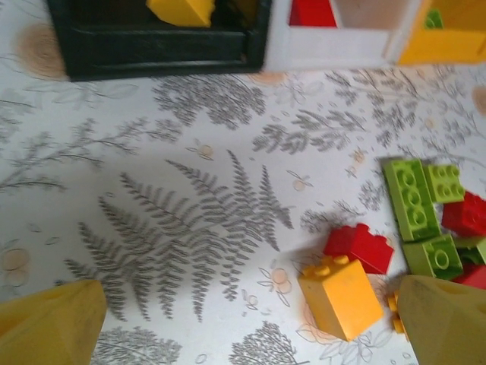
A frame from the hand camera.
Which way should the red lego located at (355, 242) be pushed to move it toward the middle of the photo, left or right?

left

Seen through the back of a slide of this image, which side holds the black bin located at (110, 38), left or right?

right

